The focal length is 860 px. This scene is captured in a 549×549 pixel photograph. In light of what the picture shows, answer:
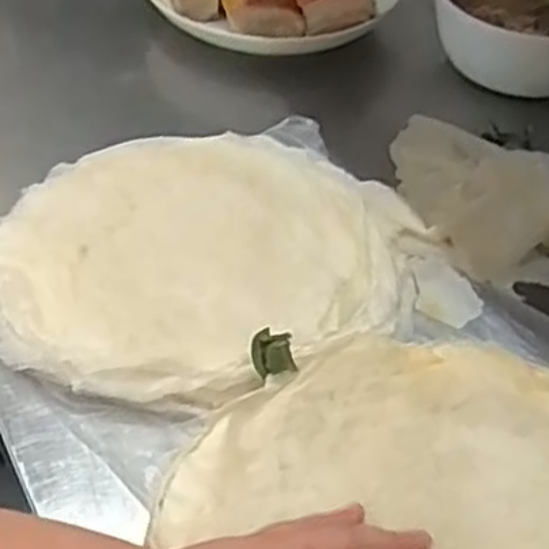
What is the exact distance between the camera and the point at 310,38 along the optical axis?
0.79m

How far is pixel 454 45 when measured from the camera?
80.6 cm

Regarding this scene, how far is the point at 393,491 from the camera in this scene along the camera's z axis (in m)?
0.46

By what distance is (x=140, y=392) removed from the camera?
0.52 meters

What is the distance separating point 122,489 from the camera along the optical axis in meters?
0.49

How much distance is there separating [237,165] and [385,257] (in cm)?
15.3

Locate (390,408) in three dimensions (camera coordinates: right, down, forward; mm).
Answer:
(68, 78, 496)

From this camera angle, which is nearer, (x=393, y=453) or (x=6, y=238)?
(x=393, y=453)

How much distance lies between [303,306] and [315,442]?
0.12 metres

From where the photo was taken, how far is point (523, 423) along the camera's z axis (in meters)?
0.49

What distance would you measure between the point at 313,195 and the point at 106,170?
0.521ft

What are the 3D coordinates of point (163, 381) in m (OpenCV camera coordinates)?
(-0.067, 0.065, 0.519)

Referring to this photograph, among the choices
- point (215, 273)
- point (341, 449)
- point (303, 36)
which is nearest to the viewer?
point (341, 449)

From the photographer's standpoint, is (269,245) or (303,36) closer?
(269,245)

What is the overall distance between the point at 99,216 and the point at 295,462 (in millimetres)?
258

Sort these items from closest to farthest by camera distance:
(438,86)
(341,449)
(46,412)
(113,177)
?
(341,449)
(46,412)
(113,177)
(438,86)

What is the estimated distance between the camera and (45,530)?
1.180 feet

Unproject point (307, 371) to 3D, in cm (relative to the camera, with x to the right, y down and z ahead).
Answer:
(1.9, 5.7, 50.0)

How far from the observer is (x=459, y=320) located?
580 mm

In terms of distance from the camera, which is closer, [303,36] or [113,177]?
[113,177]

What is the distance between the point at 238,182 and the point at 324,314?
0.15m

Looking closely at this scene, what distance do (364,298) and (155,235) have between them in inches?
6.27

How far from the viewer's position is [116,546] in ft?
1.20
